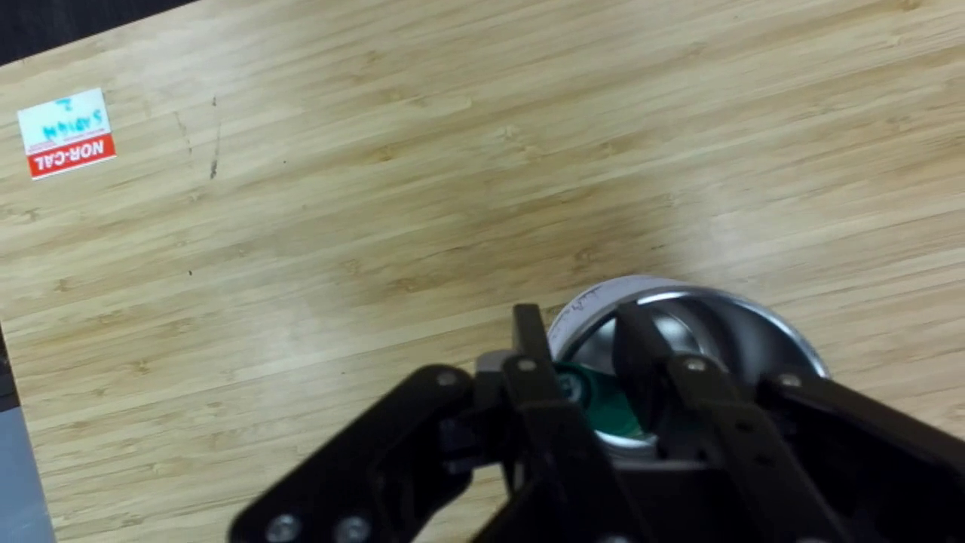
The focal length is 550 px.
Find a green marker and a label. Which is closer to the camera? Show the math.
Green marker: pixel (611, 410), depth: about 16.2 cm
Label: pixel (67, 136), depth: about 28.1 cm
Comparison: 16.2 < 28.1
Answer: green marker
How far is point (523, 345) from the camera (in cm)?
14.0
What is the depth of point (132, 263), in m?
0.28
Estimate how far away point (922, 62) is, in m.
0.23
